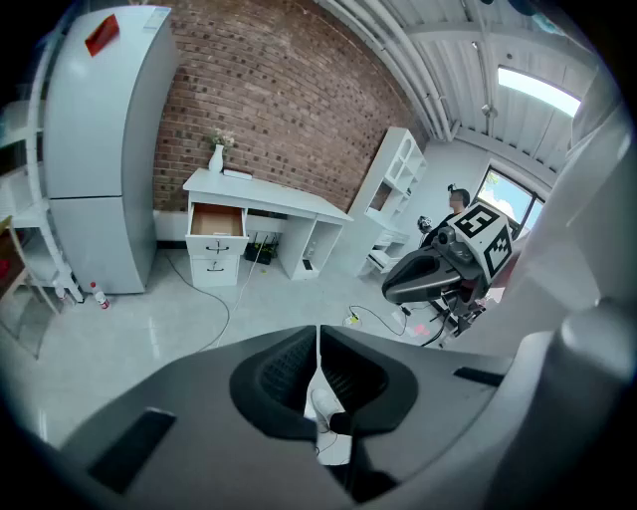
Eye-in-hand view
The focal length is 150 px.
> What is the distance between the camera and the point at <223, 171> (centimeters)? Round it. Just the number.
112
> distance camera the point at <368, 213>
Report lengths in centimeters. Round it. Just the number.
231
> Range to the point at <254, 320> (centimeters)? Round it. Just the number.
110
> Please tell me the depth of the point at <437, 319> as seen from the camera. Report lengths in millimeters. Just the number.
2126
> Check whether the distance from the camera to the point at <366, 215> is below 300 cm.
yes
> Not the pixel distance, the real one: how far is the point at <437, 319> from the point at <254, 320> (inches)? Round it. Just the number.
111
